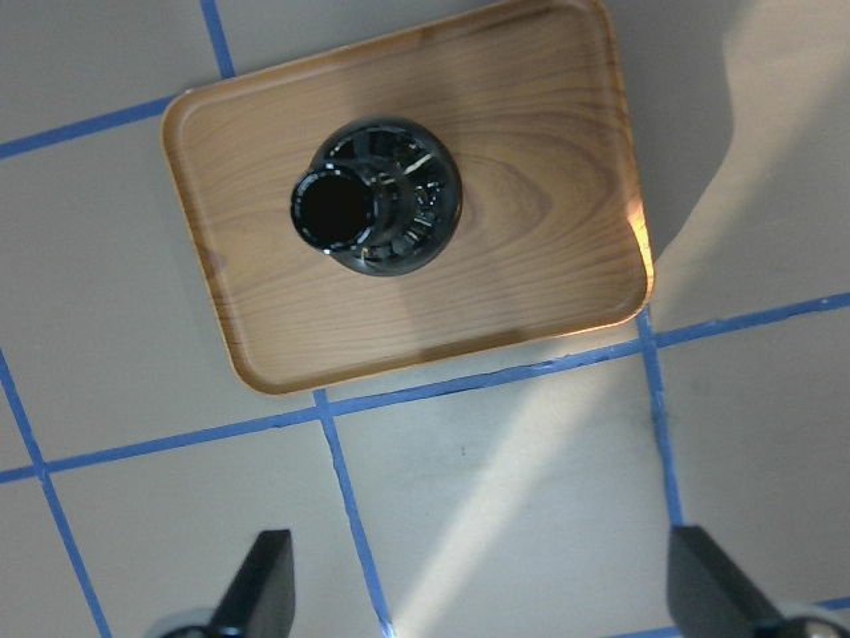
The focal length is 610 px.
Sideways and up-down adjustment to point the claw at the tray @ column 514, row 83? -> Correction is 4.4 cm to the right and 18.7 cm up.
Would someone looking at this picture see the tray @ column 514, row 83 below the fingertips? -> No.
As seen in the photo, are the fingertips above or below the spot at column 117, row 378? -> The fingertips appear below the spot at column 117, row 378 in the photo.
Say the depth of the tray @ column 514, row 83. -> Depth: 40.5 cm.
